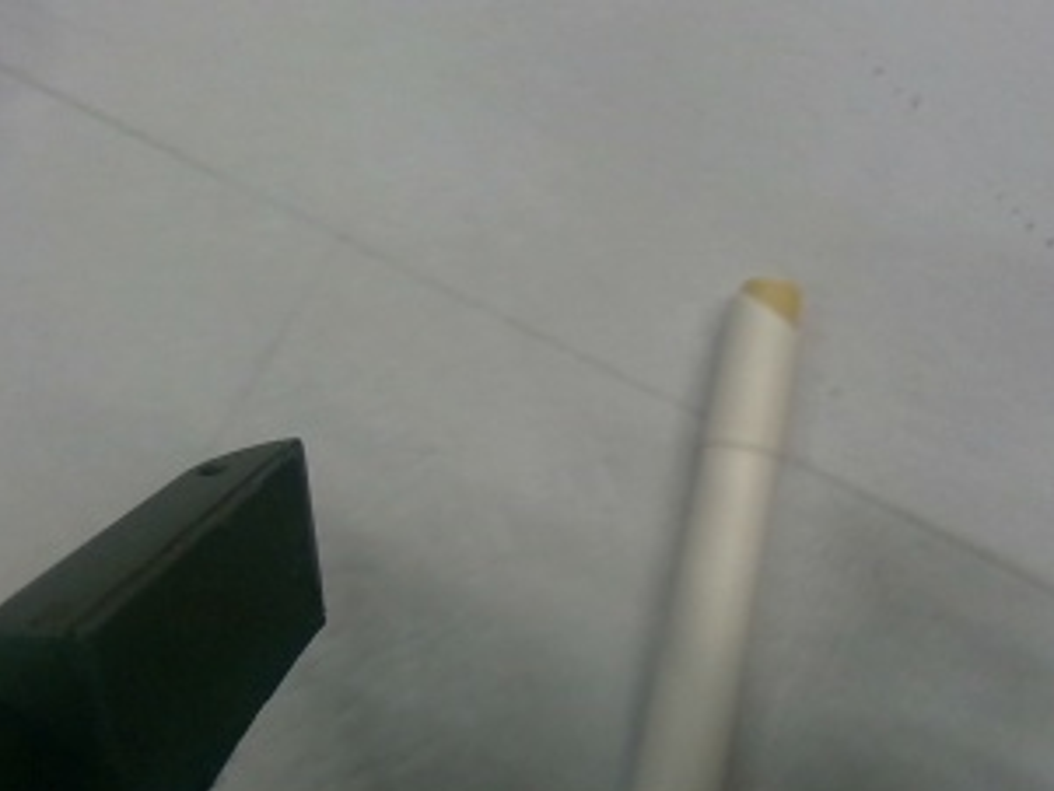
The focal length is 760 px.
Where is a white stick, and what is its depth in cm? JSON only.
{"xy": [698, 684], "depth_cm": 12.2}
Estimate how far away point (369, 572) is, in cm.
12.7
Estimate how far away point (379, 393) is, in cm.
13.3
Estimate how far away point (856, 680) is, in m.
0.122
